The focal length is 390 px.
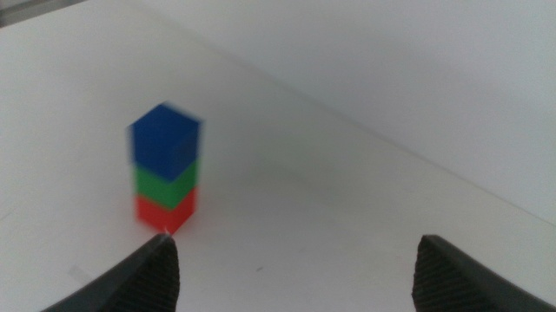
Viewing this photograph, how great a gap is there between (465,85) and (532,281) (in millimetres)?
285

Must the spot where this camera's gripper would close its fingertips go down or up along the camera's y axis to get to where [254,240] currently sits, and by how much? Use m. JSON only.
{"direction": "down", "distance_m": 0.073}

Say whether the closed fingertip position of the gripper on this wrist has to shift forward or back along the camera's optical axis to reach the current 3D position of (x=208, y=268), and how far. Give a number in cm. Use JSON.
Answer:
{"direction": "forward", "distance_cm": 32.9}

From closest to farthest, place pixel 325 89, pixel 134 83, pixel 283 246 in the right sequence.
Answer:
pixel 283 246, pixel 134 83, pixel 325 89

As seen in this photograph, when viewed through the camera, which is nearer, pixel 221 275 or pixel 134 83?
pixel 221 275

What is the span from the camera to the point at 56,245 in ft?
1.417

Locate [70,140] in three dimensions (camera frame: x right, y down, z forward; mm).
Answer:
(-280, -20, 533)

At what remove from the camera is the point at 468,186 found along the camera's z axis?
2.082 feet

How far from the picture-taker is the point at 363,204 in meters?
0.562

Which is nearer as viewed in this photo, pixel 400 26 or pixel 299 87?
pixel 400 26

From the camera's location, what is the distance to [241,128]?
2.014 feet

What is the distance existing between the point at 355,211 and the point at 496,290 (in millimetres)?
475

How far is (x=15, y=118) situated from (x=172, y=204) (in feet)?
0.946

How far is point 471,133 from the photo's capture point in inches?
23.89

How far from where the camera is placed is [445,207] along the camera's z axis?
594 mm

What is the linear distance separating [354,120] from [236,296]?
0.385 meters

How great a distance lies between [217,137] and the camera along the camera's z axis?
591 millimetres

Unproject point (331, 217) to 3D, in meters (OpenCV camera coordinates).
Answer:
(0.072, 0.085, 0.534)

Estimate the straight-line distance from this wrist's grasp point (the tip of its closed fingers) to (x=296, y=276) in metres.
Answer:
0.361

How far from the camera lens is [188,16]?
760 millimetres

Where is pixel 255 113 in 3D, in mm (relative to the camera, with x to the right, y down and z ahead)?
(-37, -68, 641)

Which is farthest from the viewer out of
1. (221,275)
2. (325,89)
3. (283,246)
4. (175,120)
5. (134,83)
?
(325,89)

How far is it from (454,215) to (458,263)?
542 mm

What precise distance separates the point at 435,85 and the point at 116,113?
1.561 ft

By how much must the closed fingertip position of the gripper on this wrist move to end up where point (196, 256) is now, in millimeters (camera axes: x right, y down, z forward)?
(-101, 85, 336)

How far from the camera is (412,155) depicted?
65.4 centimetres
